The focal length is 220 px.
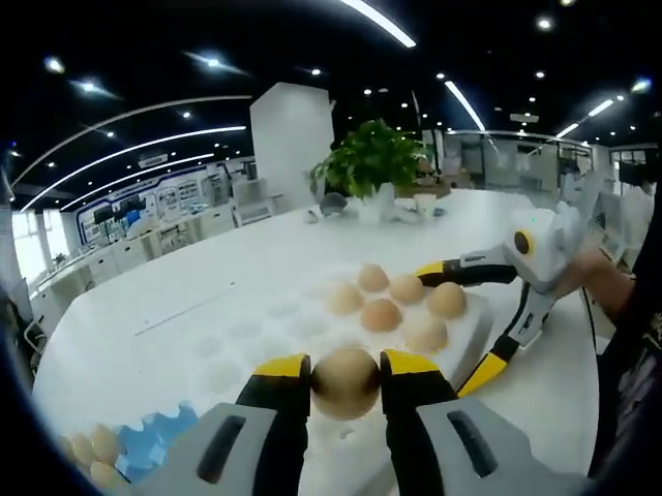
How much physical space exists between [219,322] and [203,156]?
5.597 meters

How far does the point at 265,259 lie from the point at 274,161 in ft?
10.452

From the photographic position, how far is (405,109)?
396.9 centimetres

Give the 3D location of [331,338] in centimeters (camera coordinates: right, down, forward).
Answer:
(-0.8, 8.2, 19.7)

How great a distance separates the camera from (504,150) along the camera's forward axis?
3.823 metres

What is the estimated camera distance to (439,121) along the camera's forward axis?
4.273 metres

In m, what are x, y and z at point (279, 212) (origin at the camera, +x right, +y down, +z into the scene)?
(-0.820, -0.537, 2.877)

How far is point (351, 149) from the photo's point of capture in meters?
0.643

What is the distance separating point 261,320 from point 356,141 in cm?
59.9

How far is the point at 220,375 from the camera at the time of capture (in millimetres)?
153

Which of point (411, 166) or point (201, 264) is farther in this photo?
point (411, 166)

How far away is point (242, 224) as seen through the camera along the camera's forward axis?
2.465 metres

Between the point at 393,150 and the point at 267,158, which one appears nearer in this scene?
the point at 393,150

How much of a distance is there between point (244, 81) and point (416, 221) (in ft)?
12.312

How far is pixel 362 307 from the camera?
9.30 inches

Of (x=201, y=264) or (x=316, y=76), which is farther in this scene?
(x=316, y=76)

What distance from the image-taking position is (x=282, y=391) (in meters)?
0.069
